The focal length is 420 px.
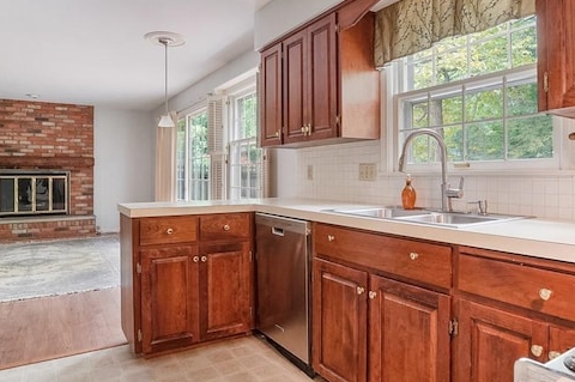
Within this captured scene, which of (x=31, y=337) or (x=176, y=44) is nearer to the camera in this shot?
(x=31, y=337)

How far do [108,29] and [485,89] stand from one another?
3.23m

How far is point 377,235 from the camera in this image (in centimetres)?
179

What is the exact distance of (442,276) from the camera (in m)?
1.50

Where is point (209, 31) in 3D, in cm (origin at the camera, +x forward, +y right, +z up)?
(374, -70, 144)

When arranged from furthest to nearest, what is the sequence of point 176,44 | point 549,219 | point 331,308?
1. point 176,44
2. point 331,308
3. point 549,219

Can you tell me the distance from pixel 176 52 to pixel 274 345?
3.16 m

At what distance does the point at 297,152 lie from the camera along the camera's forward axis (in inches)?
139

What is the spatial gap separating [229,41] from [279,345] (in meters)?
2.84

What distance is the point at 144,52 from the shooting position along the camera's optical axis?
441cm

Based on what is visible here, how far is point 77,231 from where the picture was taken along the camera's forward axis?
770 centimetres

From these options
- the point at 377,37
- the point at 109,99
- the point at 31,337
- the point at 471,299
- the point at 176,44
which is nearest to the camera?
the point at 471,299

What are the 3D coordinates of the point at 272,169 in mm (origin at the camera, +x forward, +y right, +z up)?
(3955, -136, 209)

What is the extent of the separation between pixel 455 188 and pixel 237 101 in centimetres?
341

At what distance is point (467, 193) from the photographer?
6.81ft

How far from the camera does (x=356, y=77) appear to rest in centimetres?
249

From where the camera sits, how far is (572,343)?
1131 millimetres

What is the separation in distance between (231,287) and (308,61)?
5.16 ft

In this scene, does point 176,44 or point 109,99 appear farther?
point 109,99

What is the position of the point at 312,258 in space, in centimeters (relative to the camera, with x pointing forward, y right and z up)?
(223, 13, -35)

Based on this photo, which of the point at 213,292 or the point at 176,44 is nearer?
the point at 213,292

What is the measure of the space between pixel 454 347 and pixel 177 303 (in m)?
1.73

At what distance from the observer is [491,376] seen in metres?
1.35
